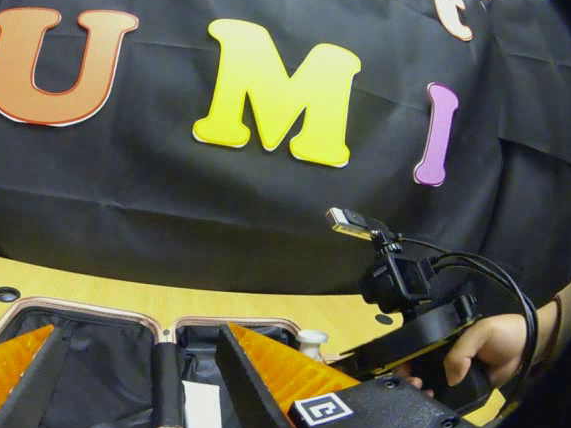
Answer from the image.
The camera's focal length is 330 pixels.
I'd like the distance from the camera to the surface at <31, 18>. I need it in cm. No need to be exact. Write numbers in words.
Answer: thirty-four centimetres
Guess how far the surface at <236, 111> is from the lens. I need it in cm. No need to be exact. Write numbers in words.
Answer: fifty-five centimetres
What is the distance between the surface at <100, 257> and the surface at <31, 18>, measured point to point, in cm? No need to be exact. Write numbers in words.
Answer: fifty-seven centimetres
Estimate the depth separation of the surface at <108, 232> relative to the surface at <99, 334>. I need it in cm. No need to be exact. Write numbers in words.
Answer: seventeen centimetres
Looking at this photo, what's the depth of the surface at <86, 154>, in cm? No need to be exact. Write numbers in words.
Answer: forty-six centimetres
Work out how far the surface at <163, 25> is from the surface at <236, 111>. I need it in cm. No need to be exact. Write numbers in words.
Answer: twenty-four centimetres
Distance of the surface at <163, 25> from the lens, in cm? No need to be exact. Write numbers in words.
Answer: forty-six centimetres
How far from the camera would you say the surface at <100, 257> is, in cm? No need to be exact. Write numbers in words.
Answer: fifty-two centimetres
